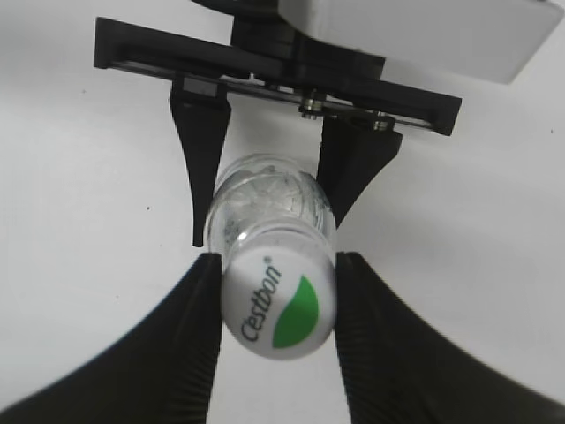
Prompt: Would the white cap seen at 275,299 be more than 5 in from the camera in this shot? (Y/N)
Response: N

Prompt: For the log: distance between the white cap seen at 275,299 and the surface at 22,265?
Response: 9.2 in

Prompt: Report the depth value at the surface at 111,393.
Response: 2.5 in

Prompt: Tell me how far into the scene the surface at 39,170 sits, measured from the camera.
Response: 10.6 in

